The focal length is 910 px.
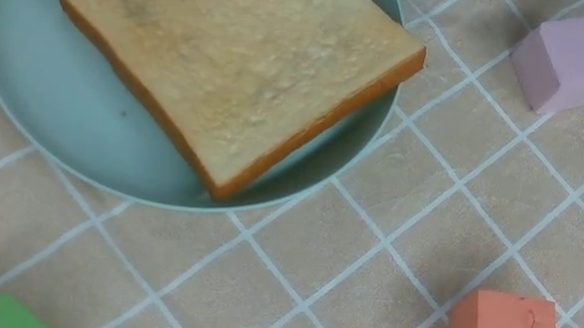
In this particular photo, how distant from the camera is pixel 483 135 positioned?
17.54 inches

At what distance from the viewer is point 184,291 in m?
0.386

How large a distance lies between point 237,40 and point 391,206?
0.338ft

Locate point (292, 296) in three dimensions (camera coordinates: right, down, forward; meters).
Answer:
(0.000, 0.057, 0.394)

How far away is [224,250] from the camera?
0.396 metres

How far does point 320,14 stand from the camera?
416 millimetres

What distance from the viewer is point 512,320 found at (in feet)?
1.221

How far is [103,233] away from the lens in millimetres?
389

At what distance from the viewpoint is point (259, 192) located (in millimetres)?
400

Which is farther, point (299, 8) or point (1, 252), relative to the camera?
point (299, 8)

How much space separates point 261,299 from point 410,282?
68 millimetres

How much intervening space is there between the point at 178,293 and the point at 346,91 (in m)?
0.112

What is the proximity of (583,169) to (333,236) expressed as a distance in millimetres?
139

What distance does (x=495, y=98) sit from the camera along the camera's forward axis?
0.456 m

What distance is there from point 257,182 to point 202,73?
0.174 ft

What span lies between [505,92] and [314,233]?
0.131 metres

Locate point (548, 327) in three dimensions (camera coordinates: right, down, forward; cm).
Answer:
(10.8, 6.9, 37.5)

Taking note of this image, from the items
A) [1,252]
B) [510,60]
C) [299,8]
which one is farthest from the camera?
[510,60]

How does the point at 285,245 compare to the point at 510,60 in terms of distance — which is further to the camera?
the point at 510,60

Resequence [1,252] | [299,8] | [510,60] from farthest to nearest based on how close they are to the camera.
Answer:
[510,60]
[299,8]
[1,252]

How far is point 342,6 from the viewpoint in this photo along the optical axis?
1.372ft

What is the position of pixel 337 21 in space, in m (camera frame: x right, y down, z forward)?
(0.021, -0.066, 0.415)

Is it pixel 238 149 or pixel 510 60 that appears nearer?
pixel 238 149
